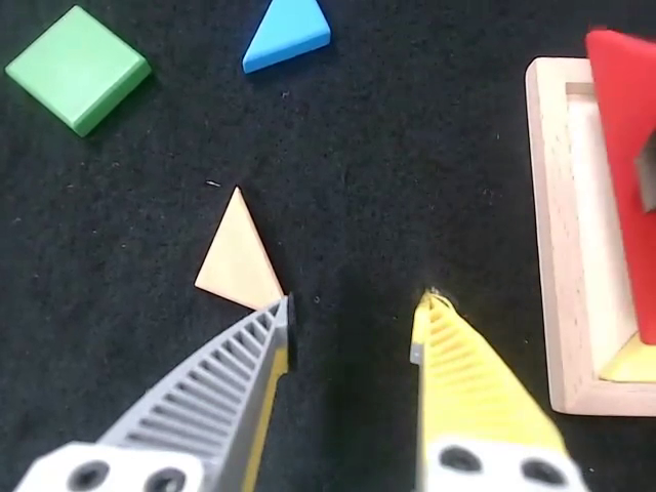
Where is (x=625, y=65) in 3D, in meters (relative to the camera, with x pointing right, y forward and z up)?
(0.090, 0.135, 0.051)

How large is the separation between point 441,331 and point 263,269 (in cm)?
5.7

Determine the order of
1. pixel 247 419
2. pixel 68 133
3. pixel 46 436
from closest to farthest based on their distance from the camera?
pixel 247 419 → pixel 46 436 → pixel 68 133

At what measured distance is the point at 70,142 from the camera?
0.164 metres

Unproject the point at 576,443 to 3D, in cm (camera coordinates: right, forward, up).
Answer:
(7.9, 14.2, -6.2)

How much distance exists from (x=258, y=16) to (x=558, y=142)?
11.7cm

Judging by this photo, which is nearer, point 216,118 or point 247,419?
point 247,419

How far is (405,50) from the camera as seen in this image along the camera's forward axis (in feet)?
0.568

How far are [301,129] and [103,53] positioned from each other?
73 mm

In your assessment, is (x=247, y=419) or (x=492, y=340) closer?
(x=247, y=419)

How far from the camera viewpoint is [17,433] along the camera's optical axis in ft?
0.470

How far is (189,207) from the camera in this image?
0.159 meters

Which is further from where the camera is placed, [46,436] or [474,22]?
[474,22]

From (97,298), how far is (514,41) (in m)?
0.173

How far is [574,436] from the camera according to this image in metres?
0.142

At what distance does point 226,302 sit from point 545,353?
103mm

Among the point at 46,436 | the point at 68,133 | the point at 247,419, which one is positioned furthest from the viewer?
the point at 68,133

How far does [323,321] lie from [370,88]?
0.085 meters

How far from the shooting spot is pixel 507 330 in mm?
151

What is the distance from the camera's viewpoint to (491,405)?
0.093m

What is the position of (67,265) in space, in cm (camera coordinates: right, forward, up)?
(-8.2, 15.4, -0.9)

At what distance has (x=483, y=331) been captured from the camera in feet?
0.494

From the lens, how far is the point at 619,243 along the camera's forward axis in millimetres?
154
